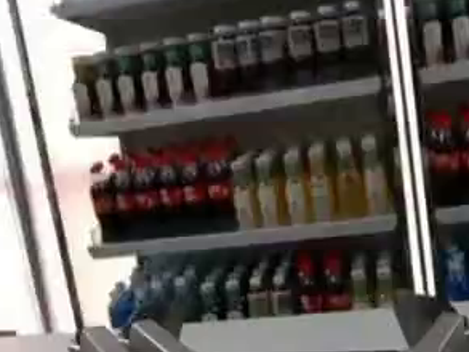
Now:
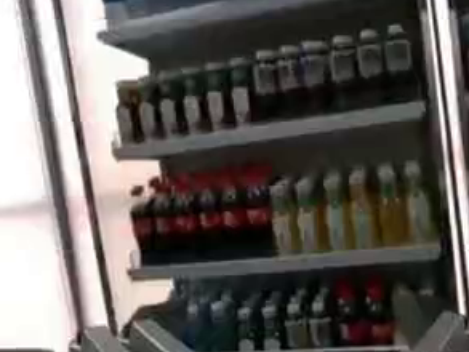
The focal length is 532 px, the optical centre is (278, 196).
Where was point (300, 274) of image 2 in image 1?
[261, 248]
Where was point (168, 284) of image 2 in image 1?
[131, 260]
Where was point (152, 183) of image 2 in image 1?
[112, 159]
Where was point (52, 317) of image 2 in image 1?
[11, 295]
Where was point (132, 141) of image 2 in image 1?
[90, 118]
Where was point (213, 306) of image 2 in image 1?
[176, 281]
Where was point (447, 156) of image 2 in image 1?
[402, 130]
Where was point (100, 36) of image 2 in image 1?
[53, 9]
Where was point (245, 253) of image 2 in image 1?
[207, 228]
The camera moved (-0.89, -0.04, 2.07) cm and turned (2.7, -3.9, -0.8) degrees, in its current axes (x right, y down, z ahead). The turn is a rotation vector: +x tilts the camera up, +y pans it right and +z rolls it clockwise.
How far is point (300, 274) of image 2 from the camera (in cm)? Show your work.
Match in image 1: (261, 248)
Lens distortion: small
Without the rotation = (261, 248) rotated by (-2.7, 3.9, 0.8) degrees = (296, 273)
Disparity in x = 296 − 300 = -4 px, too small to triangulate
Depth ≈ 163.6 cm
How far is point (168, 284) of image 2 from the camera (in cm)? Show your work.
Match in image 1: (131, 260)
Lens distortion: small
Without the rotation = (131, 260) rotated by (-2.7, 3.9, 0.8) degrees = (167, 283)
Disparity in x = 167 − 168 = -1 px, too small to triangulate
Depth ≈ 227.3 cm
